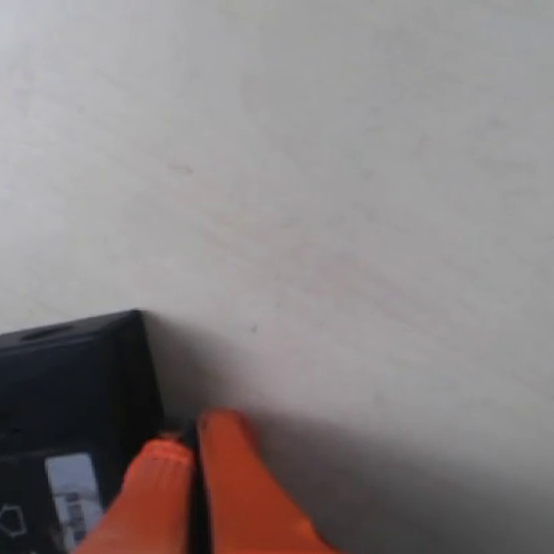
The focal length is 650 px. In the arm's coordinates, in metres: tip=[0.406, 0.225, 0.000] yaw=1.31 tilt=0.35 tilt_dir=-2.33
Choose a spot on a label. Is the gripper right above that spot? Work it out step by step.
Label: pixel (75, 486)
Where the gripper would land: (216, 450)
Offset right in the image ≈ -0.014 m
Offset up in the image ≈ 0.007 m (measured in the arm's xy plane; from this camera angle, the point appears below the landing spot)
Image right, in the arm's axes = (cos(yaw), sin(yaw)) = (cos(1.31), sin(1.31)) = (0.258, 0.966)
Image up, in the arm's axes = (-sin(yaw), cos(yaw)) = (-0.966, 0.258)
Move = offset right × image right + offset up × image up = -0.014 × (0.258, 0.966) + 0.007 × (-0.966, 0.258) = (-0.010, -0.012) m
Goal = tip + move = (0.406, 0.225) + (-0.010, -0.012) = (0.396, 0.213) m
Distance to move = √((-0.010)² + (-0.012)²) = 0.016 m
Lined up (within 0.02 m)? 0.016 < 0.02, so yes
